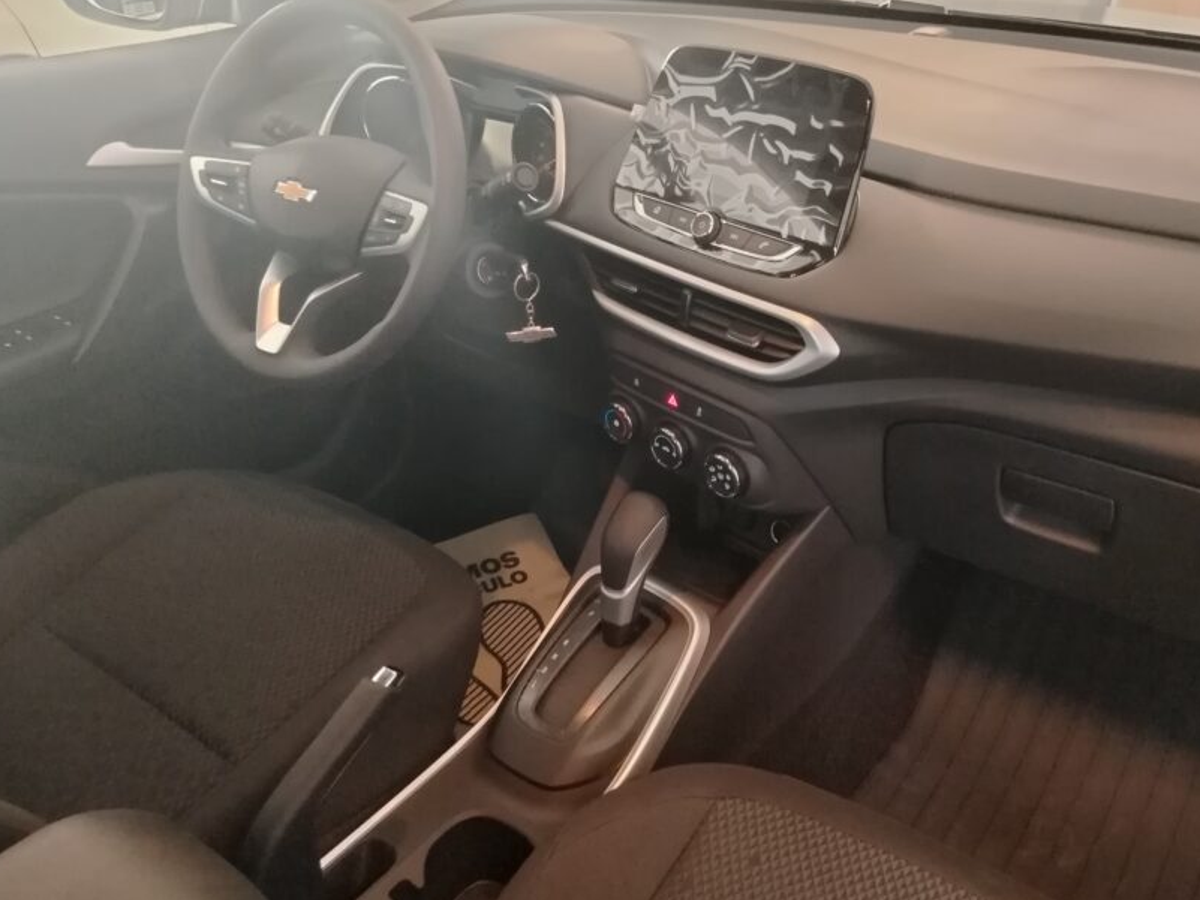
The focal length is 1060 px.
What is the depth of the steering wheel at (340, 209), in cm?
103.0
